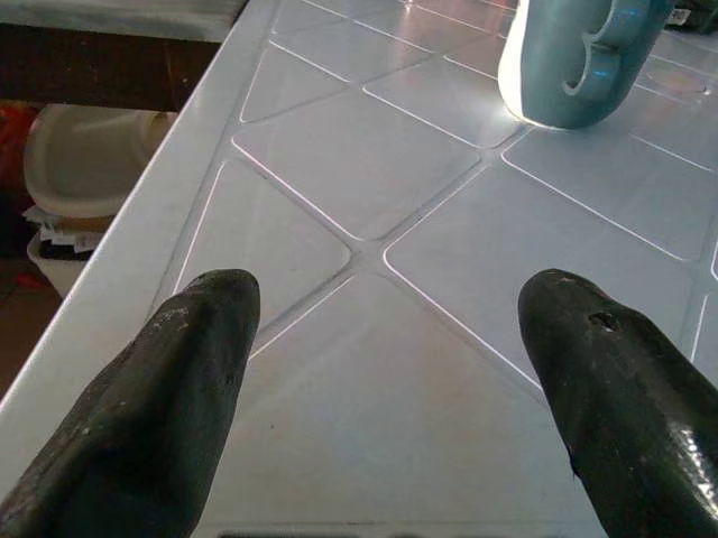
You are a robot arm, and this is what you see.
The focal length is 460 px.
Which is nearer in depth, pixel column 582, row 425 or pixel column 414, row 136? pixel column 582, row 425
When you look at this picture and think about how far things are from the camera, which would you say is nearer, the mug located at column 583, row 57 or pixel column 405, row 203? pixel column 405, row 203
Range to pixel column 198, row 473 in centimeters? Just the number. 7.0
